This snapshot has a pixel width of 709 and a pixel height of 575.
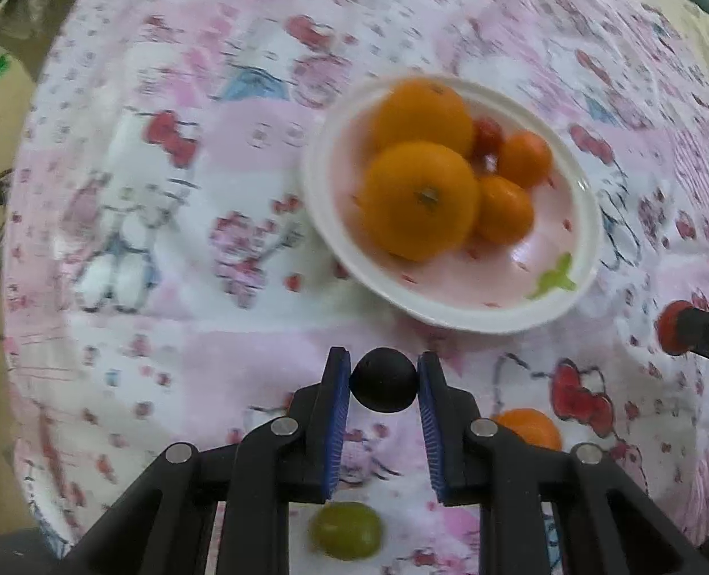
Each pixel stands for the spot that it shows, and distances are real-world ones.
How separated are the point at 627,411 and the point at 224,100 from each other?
341 millimetres

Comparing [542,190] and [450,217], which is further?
[542,190]

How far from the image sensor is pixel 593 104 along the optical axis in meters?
0.253

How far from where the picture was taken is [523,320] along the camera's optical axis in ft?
0.535

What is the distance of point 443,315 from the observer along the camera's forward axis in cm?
16.2

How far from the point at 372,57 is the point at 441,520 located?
0.319m

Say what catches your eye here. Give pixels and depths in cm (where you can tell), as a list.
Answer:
- beige floor (10, 95)
- plate (580, 272): 18.0 cm

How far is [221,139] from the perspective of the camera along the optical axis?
0.197m

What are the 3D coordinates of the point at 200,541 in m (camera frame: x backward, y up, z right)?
(-0.056, -0.055, -0.035)

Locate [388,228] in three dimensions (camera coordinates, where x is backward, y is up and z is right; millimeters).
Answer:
(-167, 29, 16)

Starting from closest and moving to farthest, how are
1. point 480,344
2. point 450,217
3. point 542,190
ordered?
point 450,217, point 480,344, point 542,190

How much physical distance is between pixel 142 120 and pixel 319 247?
0.485 ft

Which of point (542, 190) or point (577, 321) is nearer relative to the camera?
point (577, 321)

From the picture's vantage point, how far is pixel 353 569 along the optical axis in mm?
129

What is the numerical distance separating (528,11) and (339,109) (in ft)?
1.162

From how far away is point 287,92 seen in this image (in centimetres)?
21.7

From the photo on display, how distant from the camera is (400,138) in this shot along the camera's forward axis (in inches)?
7.45

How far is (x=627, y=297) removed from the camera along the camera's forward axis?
0.189m
